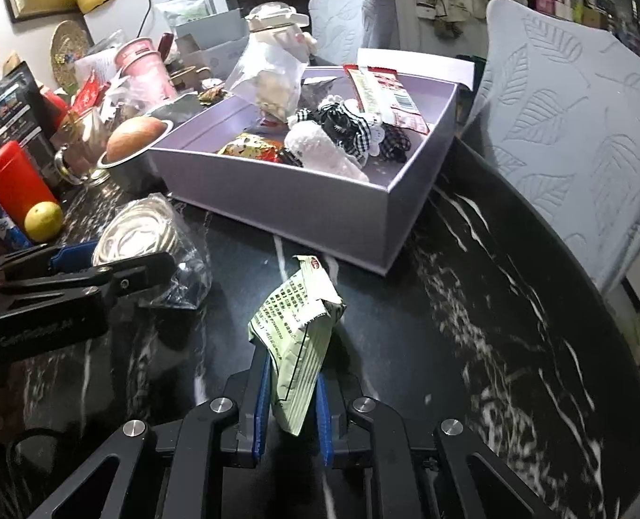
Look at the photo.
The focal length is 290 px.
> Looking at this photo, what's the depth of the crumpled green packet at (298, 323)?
103 mm.
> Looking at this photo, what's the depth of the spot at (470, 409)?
111 mm.
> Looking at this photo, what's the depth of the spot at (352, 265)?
175 mm.
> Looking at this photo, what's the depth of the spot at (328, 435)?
69 mm.
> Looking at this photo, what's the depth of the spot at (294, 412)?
96 mm.
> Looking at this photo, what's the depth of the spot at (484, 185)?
213 mm.
